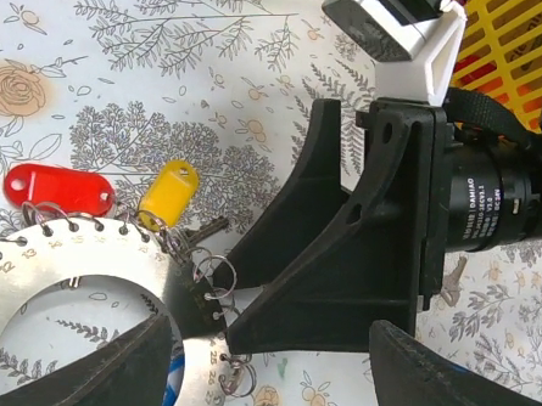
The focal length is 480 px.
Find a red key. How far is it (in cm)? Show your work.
Pixel: (76, 190)
Endpoints: (57, 204), (62, 168)
Size in the image = √((62 − 57)² + (204 − 168)²) = 36 px
Actual size ≈ 1.8 cm
Depth = focal length × actual size ÷ size in the image = 480 × 1.8 ÷ 36 = 24.0 cm
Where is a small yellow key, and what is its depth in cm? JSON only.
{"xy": [167, 198], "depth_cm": 26.3}
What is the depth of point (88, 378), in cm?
9.4
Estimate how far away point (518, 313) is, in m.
0.453
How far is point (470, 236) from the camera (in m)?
0.225
